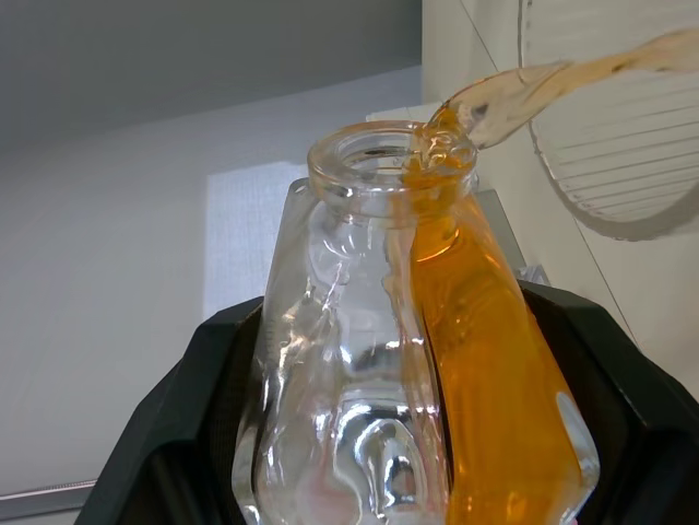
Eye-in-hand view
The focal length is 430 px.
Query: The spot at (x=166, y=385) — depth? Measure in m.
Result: 0.066
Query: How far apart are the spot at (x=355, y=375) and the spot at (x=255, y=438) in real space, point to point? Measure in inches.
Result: 0.7
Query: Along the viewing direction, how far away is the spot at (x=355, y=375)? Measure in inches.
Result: 2.8
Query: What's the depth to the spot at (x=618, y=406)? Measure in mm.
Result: 61
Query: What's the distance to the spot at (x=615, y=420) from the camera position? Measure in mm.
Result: 61
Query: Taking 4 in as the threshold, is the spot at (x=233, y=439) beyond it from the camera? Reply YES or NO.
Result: NO
